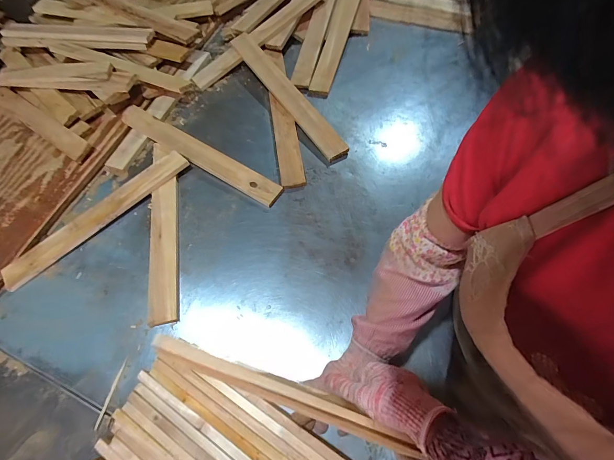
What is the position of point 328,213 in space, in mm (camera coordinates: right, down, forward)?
(48, -38, 698)

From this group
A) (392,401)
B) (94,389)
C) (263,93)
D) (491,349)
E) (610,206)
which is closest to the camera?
(610,206)

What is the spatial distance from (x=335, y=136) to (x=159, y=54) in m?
0.603

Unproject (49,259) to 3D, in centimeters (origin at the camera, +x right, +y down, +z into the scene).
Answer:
(-58.1, 6.5, 65.7)

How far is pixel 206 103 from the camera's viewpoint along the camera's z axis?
86.6cm

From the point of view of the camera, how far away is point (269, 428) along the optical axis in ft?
1.516

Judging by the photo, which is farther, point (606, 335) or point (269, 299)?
point (269, 299)

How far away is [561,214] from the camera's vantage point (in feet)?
0.689

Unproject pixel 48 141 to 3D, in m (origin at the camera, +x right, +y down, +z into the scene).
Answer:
(-0.698, -0.238, 0.786)

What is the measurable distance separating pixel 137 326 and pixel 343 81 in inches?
31.55

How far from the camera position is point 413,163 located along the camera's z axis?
738 mm

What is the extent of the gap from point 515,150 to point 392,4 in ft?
3.450

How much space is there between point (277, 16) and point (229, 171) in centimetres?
50.8

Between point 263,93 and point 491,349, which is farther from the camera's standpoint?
point 263,93

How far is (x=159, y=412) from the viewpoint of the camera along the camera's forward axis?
1.561 feet

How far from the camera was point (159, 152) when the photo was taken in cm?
79.1

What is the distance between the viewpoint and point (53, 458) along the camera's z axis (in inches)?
19.79

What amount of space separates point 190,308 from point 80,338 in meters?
0.223

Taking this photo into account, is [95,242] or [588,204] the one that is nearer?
[588,204]

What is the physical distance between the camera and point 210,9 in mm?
979

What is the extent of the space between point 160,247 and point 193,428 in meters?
0.361

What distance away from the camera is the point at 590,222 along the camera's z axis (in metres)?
0.197

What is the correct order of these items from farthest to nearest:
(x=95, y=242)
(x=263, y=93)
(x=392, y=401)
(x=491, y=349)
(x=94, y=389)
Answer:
(x=263, y=93) > (x=95, y=242) > (x=94, y=389) > (x=392, y=401) > (x=491, y=349)
